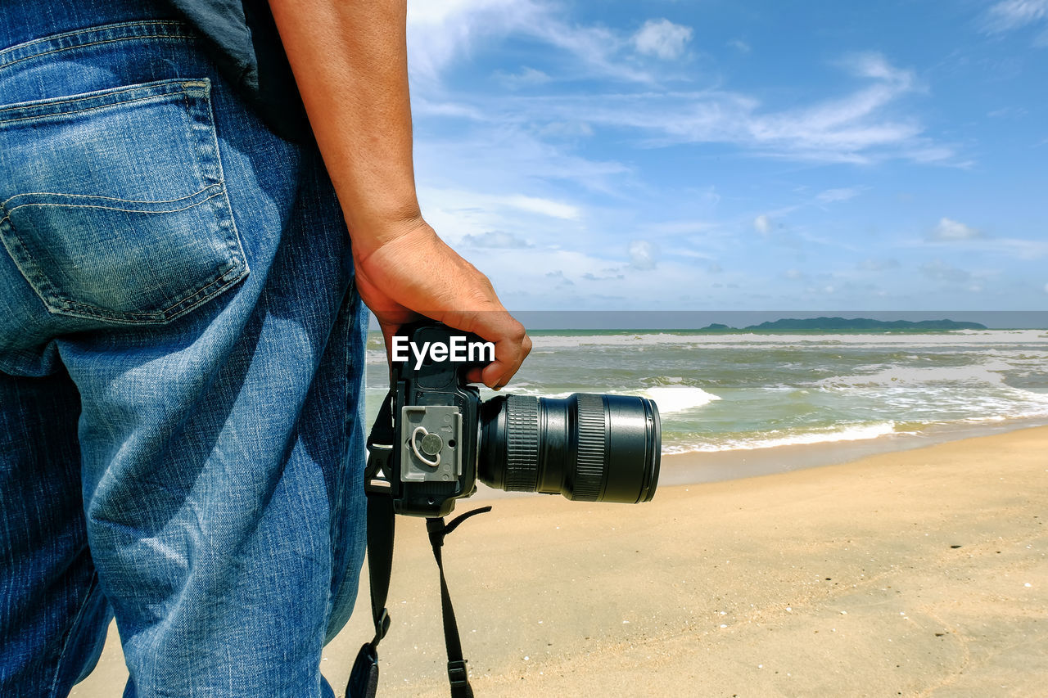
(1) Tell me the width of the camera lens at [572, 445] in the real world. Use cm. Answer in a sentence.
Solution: It's about 7.8 cm across.
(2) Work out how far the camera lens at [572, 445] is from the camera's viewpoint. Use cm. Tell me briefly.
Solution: About 55.5 cm.
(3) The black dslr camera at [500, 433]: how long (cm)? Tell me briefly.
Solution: 20.6 cm or so.
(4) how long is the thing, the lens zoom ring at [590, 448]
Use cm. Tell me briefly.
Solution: 7.9 cm end to end.
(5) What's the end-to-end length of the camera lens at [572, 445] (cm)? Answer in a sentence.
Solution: I'd guess 13.1 cm.
